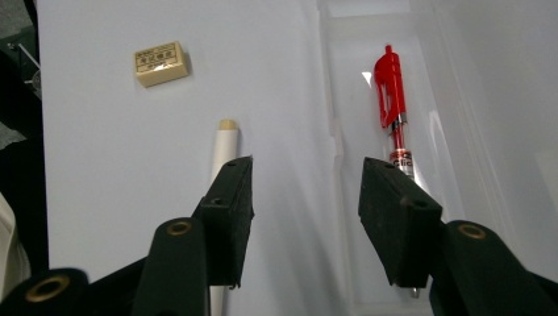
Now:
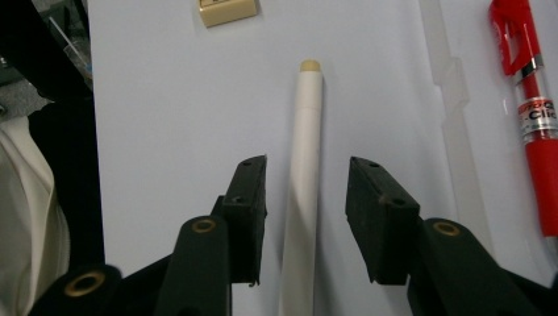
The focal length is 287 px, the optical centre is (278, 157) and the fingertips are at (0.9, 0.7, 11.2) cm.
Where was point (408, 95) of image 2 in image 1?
[309, 145]
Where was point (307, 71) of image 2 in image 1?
[224, 130]
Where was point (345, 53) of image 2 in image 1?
[260, 110]
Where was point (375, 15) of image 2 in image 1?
[287, 76]
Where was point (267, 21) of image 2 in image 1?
[197, 81]
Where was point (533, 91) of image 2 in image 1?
[398, 143]
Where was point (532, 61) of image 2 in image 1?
[398, 117]
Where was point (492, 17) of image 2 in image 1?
[375, 79]
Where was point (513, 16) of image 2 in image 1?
[388, 79]
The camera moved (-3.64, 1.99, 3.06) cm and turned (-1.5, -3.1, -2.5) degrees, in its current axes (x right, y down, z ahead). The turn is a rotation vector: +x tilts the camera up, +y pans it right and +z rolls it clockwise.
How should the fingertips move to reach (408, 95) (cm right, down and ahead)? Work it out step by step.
Same point in image 1: (309, 145)
Lens distortion: small
With the camera's turn undone = (309, 145) rotated by (1.5, 3.1, 2.5) degrees = (326, 139)
Parallax in x = 326 - 408 = -82 px
Pixels from centre = 326 - 278 = 48 px
Depth = (focal length × move right - pixels from centre × move ahead) / parallax = (287 × (-3.64) - 48 × 3.06) / (-82) = (-1044.68 - 146.88) / (-82) = -1191.56 / (-82) = 14.5 cm
Right of the camera = (x - centre x) × depth / focal length = (408 - 278) × 14.5 / 287 = 6.6 cm
Down from the camera = (y - centre y) × depth / focal length = (95 - 157) × 14.5 / 287 = -3.1 cm
Offset = (right, down, depth) - fingertips = (6.6, -3.1, 14.5) - (0.9, 0.7, 11.2) = (5.7, -3.8, 3.3) cm
Between the fingers? no
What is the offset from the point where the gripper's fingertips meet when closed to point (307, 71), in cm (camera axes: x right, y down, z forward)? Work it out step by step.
Same point in image 1: (224, 130)
Lens distortion: small
With the camera's turn undone = (224, 130) rotated by (1.5, 3.1, 2.5) degrees = (241, 121)
Parallax in x = 241 - 307 = -66 px
Pixels from centre = 241 - 278 = -37 px
Depth = (focal length × move right - pixels from centre × move ahead) / parallax = (287 × (-3.64) - (-37) × 3.06) / (-66) = (-1044.68 - (-113.22)) / (-66) = -931.46 / (-66) = 14.1 cm
Right of the camera = (x - centre x) × depth / focal length = (307 - 278) × 14.1 / 287 = 1.4 cm
Down from the camera = (y - centre y) × depth / focal length = (71 - 157) × 14.1 / 287 = -4.2 cm
Offset = (right, down, depth) - fingertips = (1.4, -4.2, 14.1) - (0.9, 0.7, 11.2) = (0.5, -4.9, 2.9) cm
Between the fingers? no
